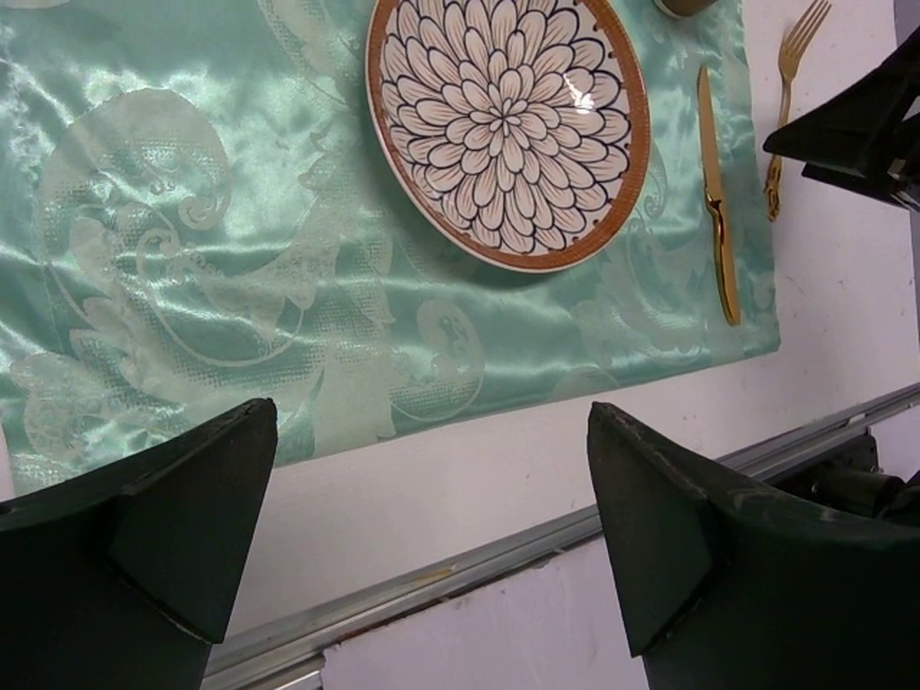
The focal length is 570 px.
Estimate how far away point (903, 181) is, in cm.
36.2
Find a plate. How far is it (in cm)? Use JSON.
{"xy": [509, 104], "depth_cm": 36.7}
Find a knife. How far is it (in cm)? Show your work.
Location: (716, 207)
Endpoints: (698, 76), (733, 325)
Span in pixels = sqrt((733 - 698)**2 + (325 - 76)**2) = 251 px
Physical span ~ 20.9 cm
Distance from the camera = focal length * physical span / span in pixels = 570 * 20.9 / 251 = 47.5 cm
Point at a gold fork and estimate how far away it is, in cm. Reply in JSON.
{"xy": [794, 46], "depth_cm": 52.2}
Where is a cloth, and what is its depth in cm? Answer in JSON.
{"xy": [216, 245], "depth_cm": 29.3}
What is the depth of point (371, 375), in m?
0.33
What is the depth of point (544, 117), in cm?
38.0
